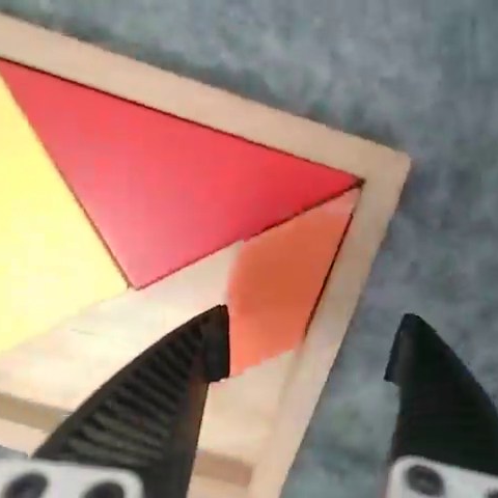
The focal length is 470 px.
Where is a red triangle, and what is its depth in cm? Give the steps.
Pixel: (157, 186)
Opposite edges: (125, 275), (177, 118)
Span in pixels = sqrt((177 - 125)^2 + (275 - 118)^2) = 165 px
Physical span ≈ 4.5 cm
Distance from the camera = focal length * physical span / span in pixels = 470 * 4.5 / 165 = 12.8 cm
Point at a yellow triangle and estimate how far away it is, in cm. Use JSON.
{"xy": [11, 258], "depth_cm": 13.0}
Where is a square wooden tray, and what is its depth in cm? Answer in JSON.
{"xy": [363, 270], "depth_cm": 13.1}
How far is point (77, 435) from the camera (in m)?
0.081
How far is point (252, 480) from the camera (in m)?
0.147
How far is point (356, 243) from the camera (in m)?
0.129
